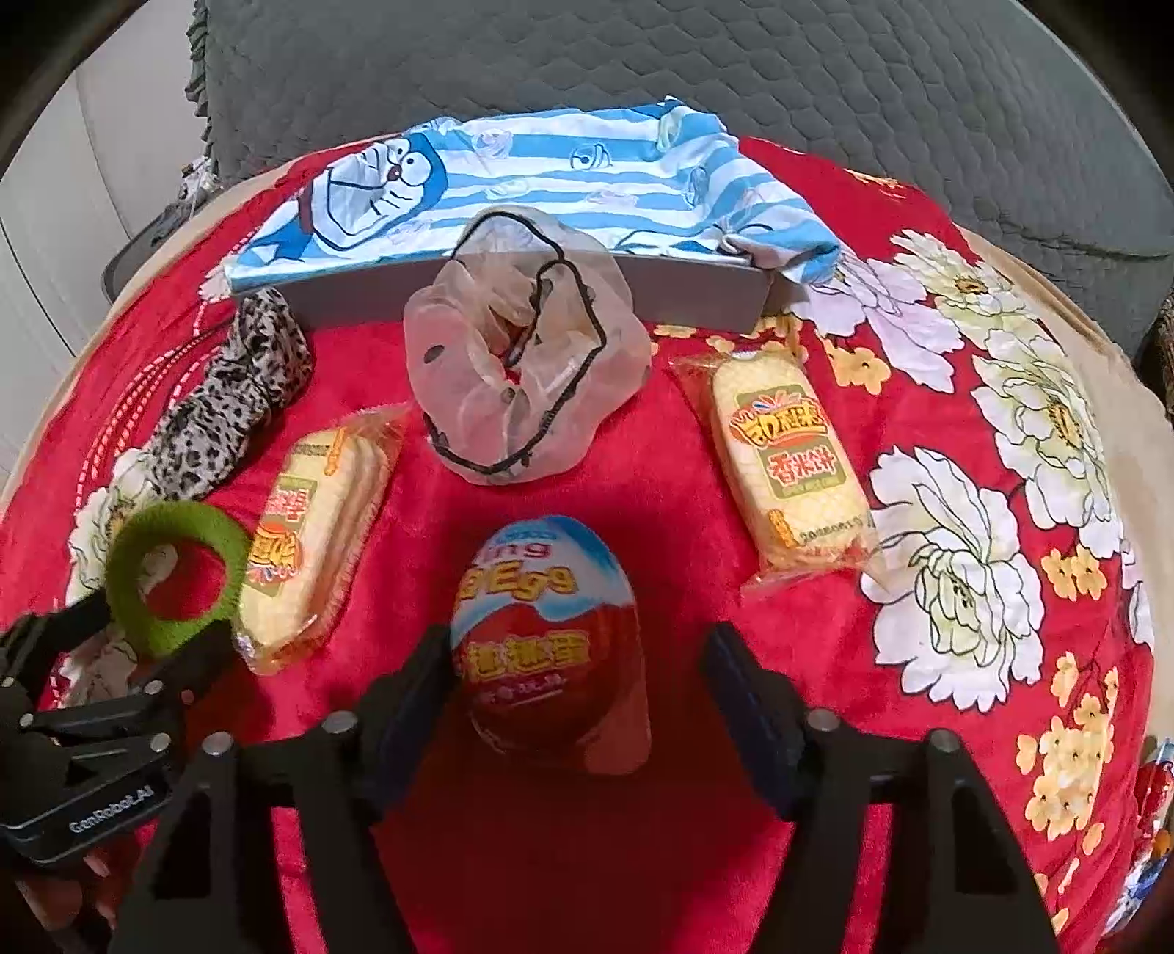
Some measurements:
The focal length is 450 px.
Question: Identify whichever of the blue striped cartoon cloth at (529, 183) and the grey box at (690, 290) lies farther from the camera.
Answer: The blue striped cartoon cloth

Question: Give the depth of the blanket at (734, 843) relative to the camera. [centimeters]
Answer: 9.7 centimeters

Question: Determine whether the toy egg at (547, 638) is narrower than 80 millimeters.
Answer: Yes

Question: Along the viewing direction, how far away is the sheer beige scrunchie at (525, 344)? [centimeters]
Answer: 15.1 centimeters

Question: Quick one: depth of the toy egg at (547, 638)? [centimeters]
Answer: 9.3 centimeters

